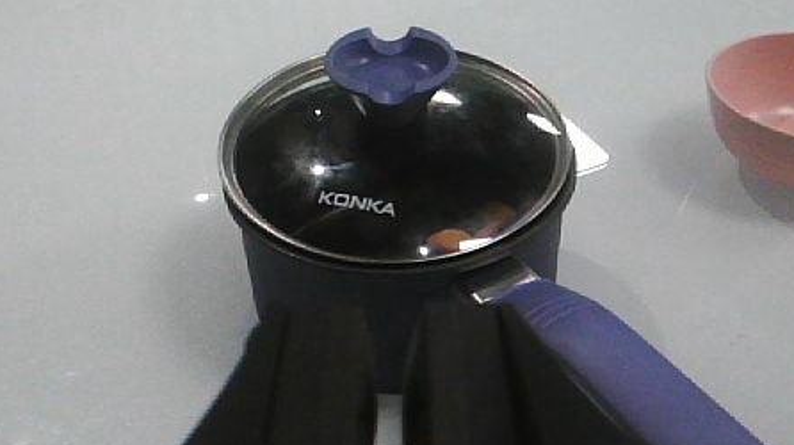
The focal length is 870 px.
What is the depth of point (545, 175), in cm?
39.8
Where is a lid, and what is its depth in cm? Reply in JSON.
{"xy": [381, 152], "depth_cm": 40.0}
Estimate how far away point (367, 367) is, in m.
0.10
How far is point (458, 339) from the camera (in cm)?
10.2
